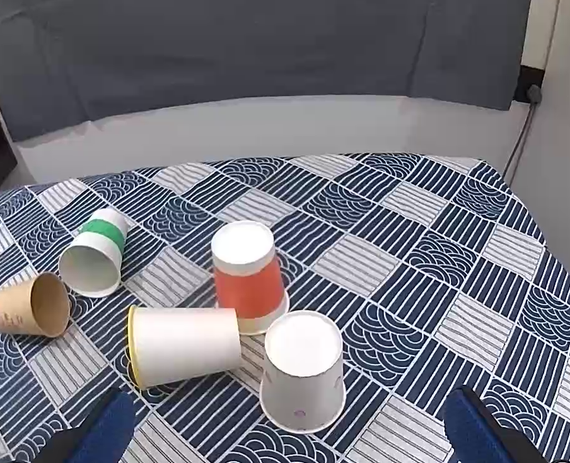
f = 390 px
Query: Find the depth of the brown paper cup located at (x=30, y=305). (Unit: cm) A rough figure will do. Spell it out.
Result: Thirty-one centimetres
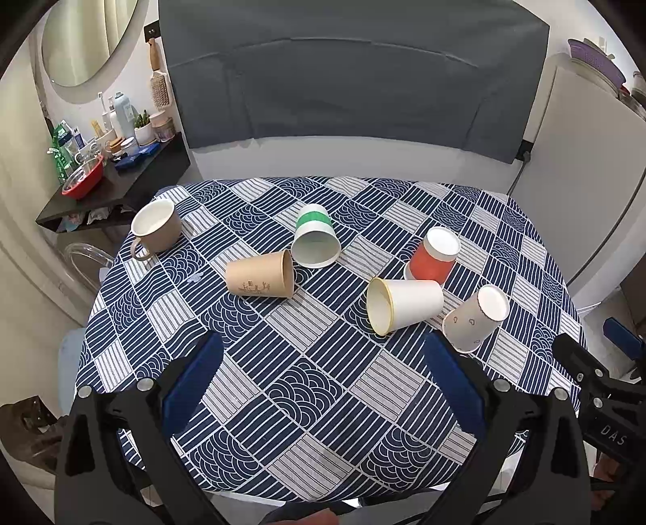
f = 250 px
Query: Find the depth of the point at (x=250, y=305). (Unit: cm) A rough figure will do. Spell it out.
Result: Thirty-four centimetres
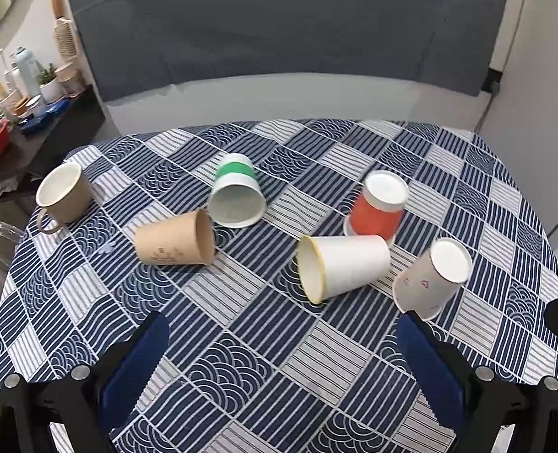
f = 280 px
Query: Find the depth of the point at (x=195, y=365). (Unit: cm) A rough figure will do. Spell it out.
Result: Twenty-seven centimetres
